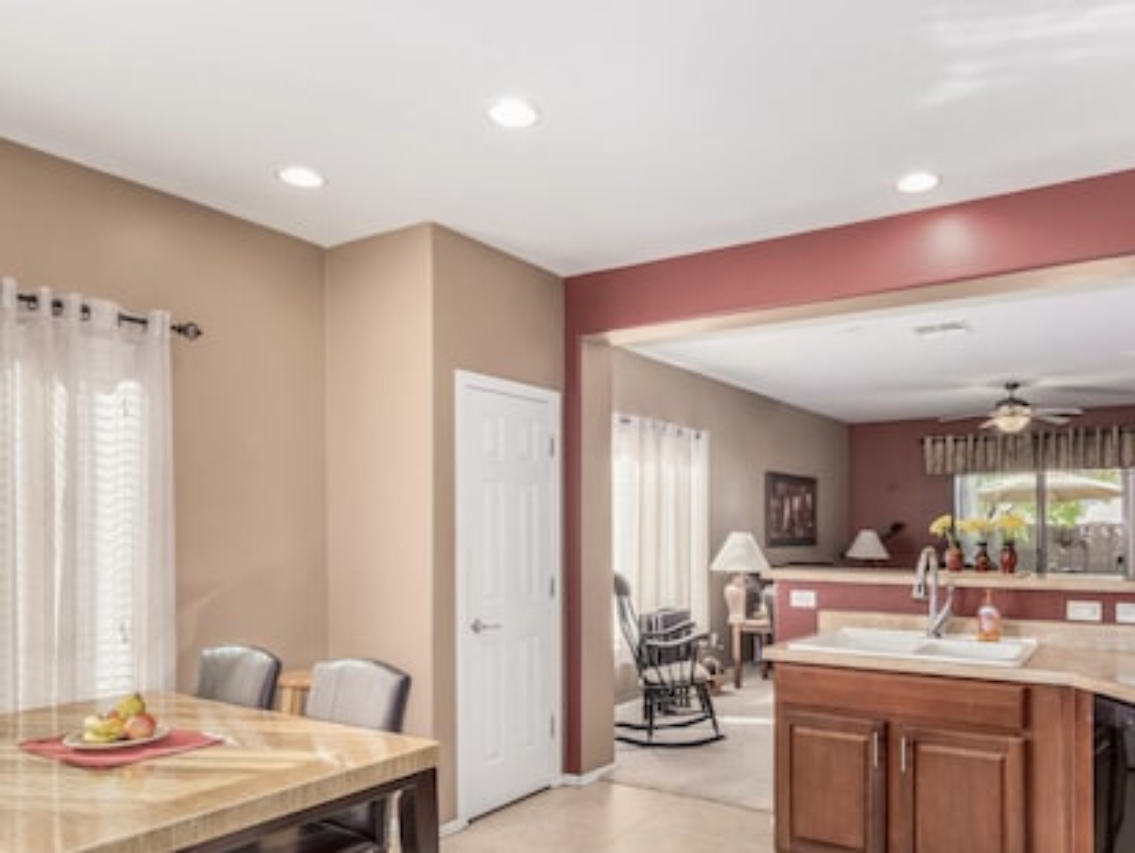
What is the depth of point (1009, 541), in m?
3.334
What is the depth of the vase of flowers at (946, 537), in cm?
338.1
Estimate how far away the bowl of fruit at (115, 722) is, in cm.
219.5
